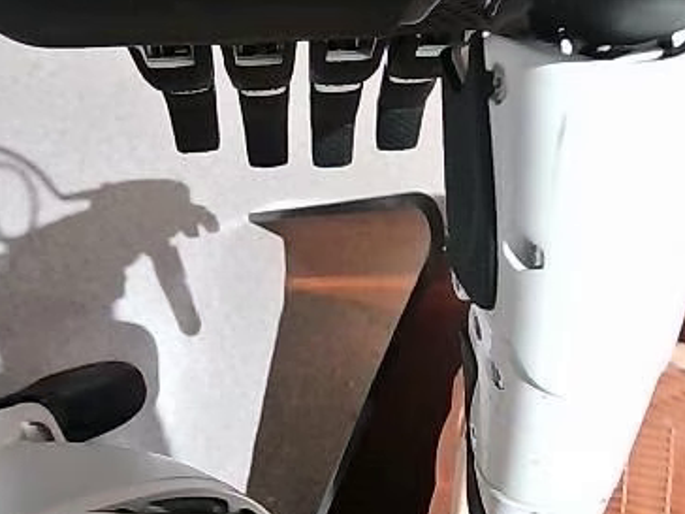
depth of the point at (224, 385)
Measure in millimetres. 602 mm
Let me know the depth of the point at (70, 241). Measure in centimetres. 55.7 cm
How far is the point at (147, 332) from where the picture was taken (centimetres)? 57.8 cm
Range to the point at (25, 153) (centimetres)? 54.9 cm
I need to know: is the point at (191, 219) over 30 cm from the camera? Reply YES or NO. YES
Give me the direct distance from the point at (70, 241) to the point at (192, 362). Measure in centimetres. 16.4 cm
